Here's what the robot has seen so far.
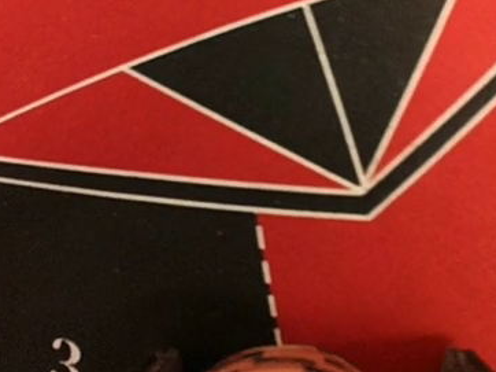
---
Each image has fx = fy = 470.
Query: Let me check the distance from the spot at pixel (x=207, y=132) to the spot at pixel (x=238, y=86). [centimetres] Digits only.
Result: 1.2
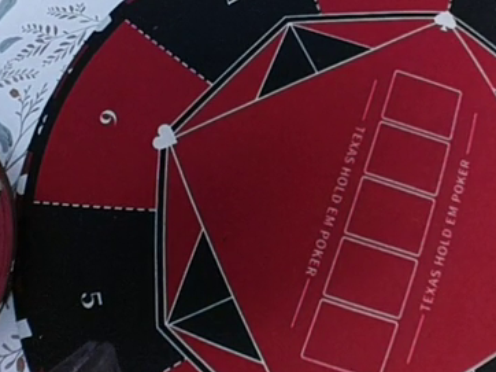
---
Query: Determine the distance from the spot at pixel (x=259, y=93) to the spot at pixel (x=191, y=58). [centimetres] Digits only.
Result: 5.4
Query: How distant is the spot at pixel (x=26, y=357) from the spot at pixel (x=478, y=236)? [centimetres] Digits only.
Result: 28.6
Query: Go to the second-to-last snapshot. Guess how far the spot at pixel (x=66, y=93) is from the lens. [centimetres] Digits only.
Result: 10.3
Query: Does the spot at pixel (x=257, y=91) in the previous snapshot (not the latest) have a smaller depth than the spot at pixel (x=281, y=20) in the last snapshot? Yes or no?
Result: yes
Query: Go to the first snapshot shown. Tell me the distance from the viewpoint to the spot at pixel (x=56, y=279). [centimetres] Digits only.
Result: 10.6
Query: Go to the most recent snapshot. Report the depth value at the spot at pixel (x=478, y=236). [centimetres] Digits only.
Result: 24.8
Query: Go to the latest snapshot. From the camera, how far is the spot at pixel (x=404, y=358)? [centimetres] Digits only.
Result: 23.8
